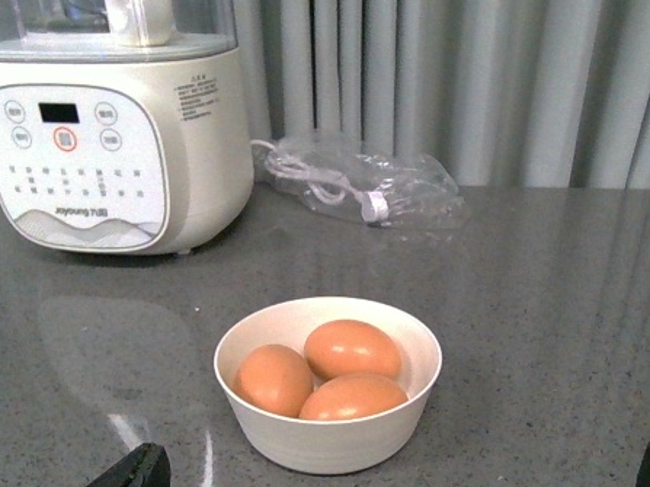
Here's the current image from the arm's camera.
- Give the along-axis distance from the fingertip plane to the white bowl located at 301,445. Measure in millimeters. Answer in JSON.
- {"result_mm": 132}
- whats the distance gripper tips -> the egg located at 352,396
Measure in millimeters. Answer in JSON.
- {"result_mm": 176}
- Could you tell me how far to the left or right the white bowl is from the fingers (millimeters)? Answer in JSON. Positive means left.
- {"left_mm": 29}
